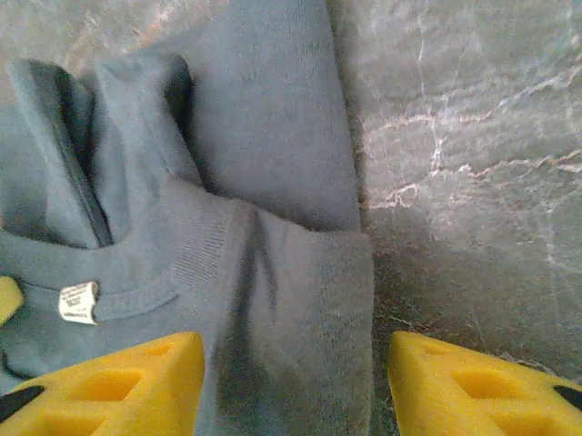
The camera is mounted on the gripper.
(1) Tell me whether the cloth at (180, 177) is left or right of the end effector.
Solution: left
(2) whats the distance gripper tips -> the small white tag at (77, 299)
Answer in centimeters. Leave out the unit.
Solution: 11.4
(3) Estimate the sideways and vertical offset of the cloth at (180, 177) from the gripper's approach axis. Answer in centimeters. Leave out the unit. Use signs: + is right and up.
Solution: -3.9, 3.1
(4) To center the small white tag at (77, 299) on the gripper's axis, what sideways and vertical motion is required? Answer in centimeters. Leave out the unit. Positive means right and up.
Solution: -9.6, -2.9
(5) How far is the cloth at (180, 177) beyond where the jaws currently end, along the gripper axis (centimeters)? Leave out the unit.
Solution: 4.5
